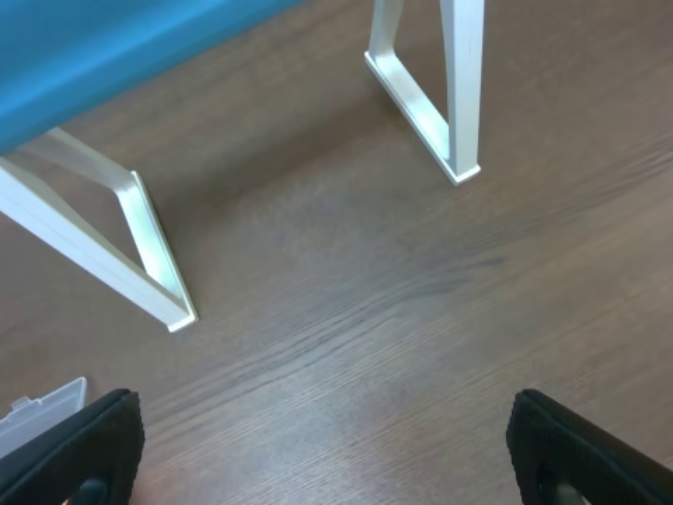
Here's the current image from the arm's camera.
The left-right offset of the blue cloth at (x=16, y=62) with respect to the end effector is 0.14 m to the left.
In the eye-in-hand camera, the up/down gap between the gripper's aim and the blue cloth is 0.05 m up.
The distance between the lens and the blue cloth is 0.21 m.
